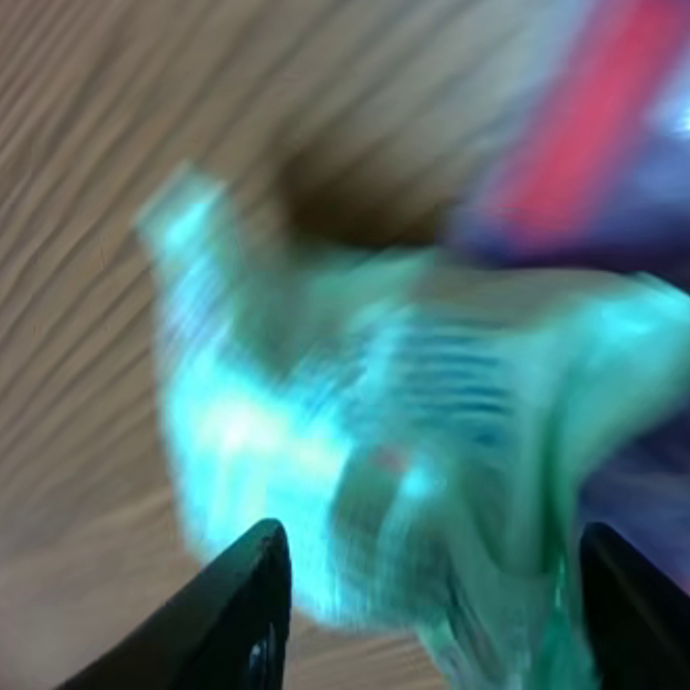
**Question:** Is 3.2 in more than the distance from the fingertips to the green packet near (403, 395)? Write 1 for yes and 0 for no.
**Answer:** 1

